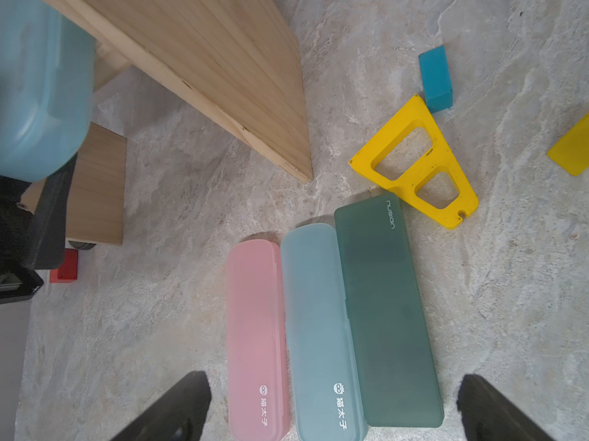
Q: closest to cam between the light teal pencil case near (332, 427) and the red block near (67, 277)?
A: Of the light teal pencil case near (332, 427) and the red block near (67, 277), the lower depth value goes to the light teal pencil case.
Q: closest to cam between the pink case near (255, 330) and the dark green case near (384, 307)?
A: Of the pink case near (255, 330) and the dark green case near (384, 307), the lower depth value goes to the dark green case.
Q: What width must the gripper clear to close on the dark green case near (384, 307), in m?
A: The real-world width of the dark green case near (384, 307) is close to 0.072 metres.
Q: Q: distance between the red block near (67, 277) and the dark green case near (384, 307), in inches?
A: The straight-line distance between the red block near (67, 277) and the dark green case near (384, 307) is 23.9 inches.
